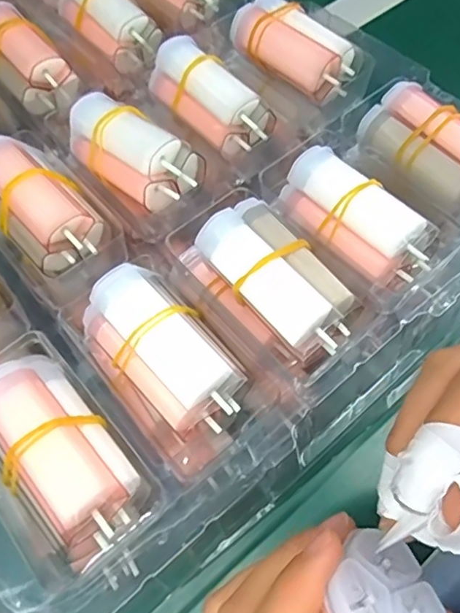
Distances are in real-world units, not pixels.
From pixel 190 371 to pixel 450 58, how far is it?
100.7 cm

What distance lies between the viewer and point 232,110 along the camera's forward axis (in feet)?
0.832

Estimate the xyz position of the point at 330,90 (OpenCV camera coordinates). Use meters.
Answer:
(0.051, -0.109, 0.272)

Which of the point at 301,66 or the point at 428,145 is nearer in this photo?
the point at 428,145

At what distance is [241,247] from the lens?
214 mm

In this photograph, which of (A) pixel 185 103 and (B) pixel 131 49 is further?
(B) pixel 131 49

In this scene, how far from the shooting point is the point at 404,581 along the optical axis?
0.156 m

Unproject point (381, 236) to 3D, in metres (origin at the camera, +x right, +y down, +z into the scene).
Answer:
(0.061, -0.028, 0.216)

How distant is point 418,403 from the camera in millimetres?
162

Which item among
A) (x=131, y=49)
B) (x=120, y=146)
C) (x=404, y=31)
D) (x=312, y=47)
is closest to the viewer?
(x=120, y=146)

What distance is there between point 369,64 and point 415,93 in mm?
45

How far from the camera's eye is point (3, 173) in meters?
0.242

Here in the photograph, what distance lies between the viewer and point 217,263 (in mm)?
215

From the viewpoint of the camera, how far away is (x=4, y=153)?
0.244m

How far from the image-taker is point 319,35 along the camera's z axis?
0.275 m

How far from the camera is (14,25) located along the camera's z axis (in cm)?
28.3

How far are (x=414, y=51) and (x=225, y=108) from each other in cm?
91.3

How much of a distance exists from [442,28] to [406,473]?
1.024 m

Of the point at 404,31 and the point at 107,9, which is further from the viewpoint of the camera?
the point at 404,31

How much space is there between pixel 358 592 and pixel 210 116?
20.8 cm

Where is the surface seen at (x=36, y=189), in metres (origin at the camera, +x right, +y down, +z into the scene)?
(-0.082, -0.050, 0.230)

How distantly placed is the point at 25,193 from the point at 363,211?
0.142 m

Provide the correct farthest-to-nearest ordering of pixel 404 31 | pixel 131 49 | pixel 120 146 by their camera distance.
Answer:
1. pixel 404 31
2. pixel 131 49
3. pixel 120 146
